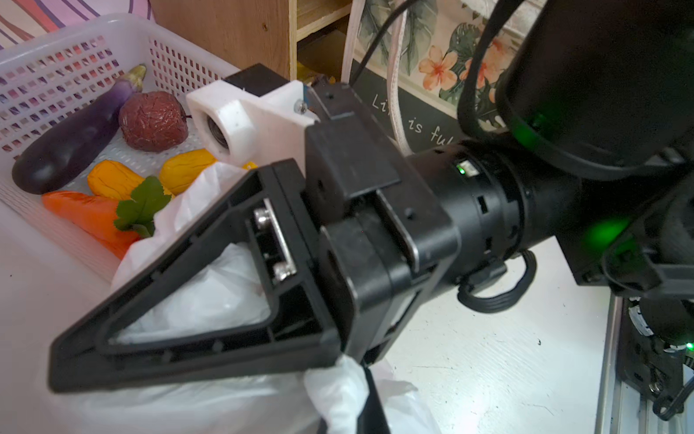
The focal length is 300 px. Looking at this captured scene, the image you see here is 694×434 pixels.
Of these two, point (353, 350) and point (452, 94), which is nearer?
point (353, 350)

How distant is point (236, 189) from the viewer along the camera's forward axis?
0.10m

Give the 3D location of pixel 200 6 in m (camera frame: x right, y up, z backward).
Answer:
(-0.181, 0.242, -0.369)

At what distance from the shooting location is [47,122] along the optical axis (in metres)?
0.38

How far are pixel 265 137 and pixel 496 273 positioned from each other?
0.374ft

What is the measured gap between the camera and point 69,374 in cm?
8.2

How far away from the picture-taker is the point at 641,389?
0.34 m

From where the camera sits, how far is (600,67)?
0.08m

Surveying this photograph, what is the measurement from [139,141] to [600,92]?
0.46 metres

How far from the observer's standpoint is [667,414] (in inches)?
12.71

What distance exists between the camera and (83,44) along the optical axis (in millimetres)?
386

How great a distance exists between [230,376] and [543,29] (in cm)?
13.3

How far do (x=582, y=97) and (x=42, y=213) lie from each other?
0.43 meters

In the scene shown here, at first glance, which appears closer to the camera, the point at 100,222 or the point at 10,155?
the point at 100,222

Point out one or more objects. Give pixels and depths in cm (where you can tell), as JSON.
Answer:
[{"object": "white plastic bag", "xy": [202, 425]}, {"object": "eggplant", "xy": [74, 138], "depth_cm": 35.9}]

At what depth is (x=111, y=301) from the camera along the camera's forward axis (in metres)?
0.09

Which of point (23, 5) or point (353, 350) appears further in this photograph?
point (23, 5)

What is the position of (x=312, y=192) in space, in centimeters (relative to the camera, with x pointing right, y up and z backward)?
(-1.1, 0.7, -9.3)
